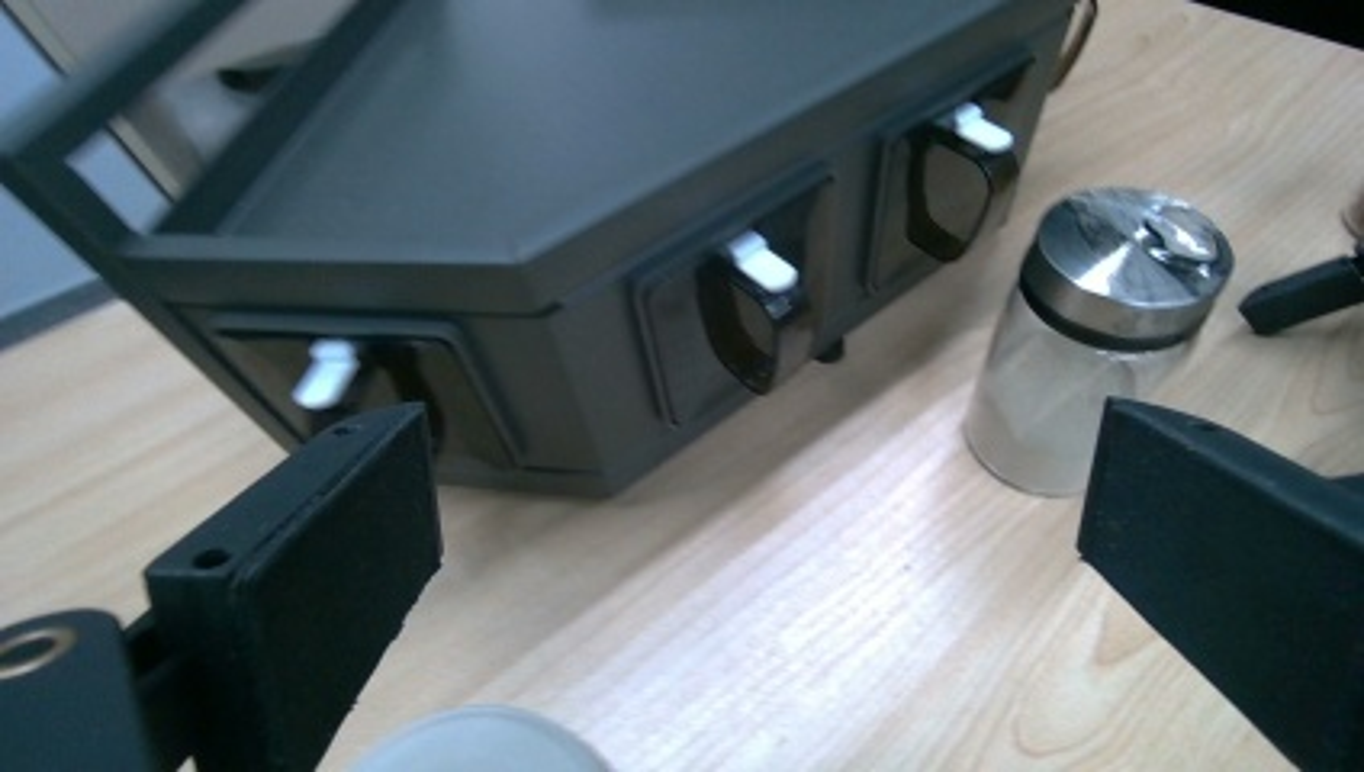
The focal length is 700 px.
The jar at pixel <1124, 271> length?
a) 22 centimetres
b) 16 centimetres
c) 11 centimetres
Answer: c
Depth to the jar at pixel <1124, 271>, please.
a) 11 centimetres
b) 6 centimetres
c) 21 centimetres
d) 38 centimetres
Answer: c
